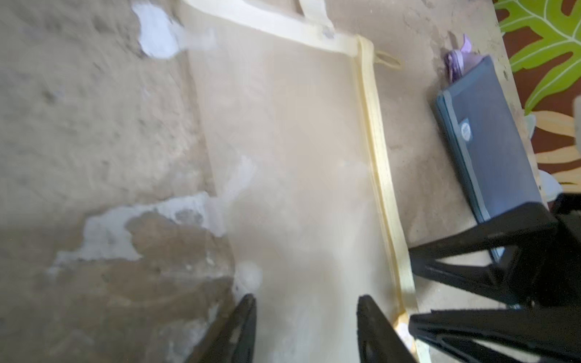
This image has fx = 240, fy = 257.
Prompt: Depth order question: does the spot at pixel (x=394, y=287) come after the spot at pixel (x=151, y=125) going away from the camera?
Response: yep

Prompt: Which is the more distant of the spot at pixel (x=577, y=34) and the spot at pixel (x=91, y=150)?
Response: The spot at pixel (x=577, y=34).

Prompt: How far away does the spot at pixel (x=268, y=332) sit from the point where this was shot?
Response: The depth is 0.105 metres.

